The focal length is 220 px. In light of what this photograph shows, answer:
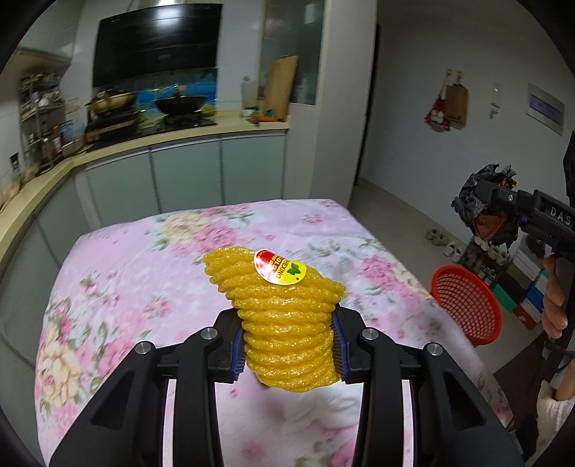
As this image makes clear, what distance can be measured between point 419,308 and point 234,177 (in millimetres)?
1094

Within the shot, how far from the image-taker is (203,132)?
3.061ft

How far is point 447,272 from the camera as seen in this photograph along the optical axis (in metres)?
0.397

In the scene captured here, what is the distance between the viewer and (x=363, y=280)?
0.334 meters

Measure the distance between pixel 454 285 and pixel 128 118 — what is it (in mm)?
1440

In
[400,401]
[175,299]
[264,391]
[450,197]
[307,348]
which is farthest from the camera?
[450,197]

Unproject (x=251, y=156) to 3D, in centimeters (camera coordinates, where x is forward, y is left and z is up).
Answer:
(113.6, 19.0, 44.7)

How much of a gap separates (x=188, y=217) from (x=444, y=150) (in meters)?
2.076

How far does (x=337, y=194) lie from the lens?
4.064 ft

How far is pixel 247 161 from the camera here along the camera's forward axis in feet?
3.749

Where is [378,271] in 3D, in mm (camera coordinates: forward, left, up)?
(352, -156, -57)

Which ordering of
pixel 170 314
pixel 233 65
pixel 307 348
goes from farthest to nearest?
pixel 233 65
pixel 170 314
pixel 307 348

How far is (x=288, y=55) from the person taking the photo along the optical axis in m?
0.945

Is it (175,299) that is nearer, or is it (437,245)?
(175,299)

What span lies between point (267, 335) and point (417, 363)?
0.056m

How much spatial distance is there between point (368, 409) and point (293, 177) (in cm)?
125.3

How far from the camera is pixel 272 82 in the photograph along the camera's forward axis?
1095mm

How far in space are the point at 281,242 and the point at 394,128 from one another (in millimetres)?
2179

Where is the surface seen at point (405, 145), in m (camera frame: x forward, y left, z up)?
(1.850, -1.195, 0.935)

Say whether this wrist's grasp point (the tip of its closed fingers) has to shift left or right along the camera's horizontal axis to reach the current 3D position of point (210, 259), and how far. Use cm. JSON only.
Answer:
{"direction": "left", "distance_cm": 3.5}

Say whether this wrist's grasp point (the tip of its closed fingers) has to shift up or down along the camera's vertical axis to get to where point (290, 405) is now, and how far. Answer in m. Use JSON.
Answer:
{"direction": "down", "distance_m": 0.139}

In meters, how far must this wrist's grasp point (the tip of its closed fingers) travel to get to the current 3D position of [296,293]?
0.056

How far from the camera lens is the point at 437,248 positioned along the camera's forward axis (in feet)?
5.214

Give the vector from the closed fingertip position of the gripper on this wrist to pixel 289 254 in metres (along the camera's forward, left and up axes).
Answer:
(0.243, -0.005, 0.007)

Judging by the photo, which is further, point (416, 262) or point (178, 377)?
point (416, 262)

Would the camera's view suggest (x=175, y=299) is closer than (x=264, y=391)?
No

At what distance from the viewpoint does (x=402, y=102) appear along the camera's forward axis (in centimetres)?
167.0
